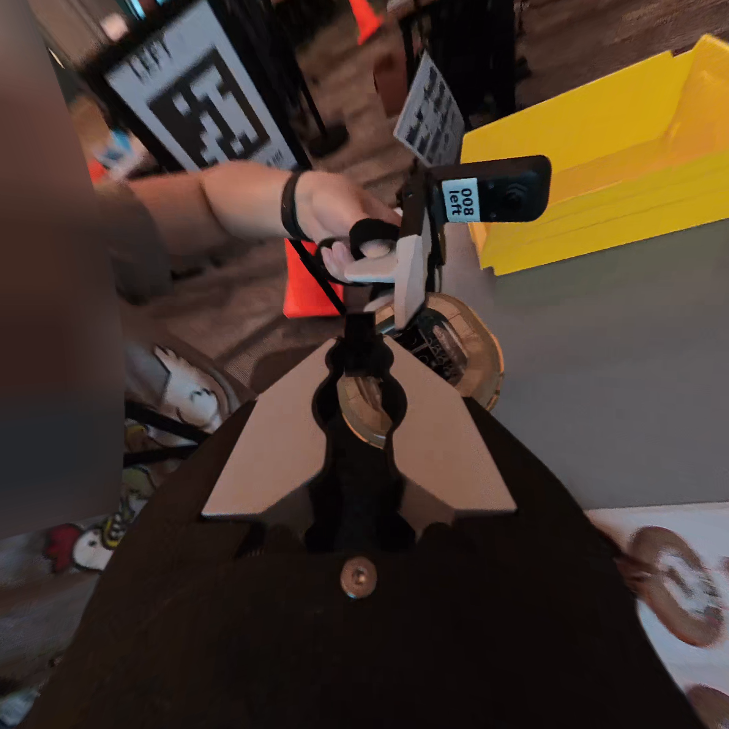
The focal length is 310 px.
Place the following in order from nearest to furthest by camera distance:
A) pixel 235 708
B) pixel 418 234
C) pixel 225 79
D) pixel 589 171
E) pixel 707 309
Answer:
1. pixel 235 708
2. pixel 418 234
3. pixel 707 309
4. pixel 589 171
5. pixel 225 79

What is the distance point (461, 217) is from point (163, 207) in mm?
328

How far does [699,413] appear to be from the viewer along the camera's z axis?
0.276 m

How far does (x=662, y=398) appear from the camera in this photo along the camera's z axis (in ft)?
0.955

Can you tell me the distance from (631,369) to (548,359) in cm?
7.4

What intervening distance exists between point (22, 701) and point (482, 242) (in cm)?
60.3

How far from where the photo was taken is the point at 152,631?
4.4 centimetres

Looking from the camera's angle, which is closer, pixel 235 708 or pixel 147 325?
pixel 235 708

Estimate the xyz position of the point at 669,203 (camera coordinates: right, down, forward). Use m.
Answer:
(0.329, -0.174, 0.330)

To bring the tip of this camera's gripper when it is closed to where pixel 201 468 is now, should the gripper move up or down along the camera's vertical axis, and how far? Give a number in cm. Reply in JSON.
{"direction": "down", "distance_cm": 3.8}

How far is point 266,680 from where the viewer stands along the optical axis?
4.0 cm

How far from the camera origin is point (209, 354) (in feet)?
5.925

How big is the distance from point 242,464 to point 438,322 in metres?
0.139

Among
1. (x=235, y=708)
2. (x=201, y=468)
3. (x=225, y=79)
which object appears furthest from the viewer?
(x=225, y=79)

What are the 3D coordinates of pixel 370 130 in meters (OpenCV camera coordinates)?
(0.045, -1.896, 2.477)

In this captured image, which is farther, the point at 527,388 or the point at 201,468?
the point at 527,388

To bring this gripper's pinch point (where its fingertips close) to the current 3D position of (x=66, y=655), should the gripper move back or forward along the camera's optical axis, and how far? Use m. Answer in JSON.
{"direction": "back", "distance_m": 0.108}

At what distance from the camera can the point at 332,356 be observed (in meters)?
0.119

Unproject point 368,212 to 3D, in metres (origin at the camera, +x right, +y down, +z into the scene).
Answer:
(0.004, -0.125, 0.251)

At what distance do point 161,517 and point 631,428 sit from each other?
0.372m

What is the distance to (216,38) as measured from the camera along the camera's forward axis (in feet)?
1.637

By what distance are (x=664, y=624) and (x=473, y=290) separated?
0.370 metres

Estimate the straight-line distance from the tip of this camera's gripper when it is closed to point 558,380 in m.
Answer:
0.282

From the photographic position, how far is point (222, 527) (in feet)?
0.201

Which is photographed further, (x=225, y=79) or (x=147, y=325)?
(x=225, y=79)

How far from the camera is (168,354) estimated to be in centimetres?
37.1

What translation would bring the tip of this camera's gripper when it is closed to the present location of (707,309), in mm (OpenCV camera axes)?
(354, -44, 161)
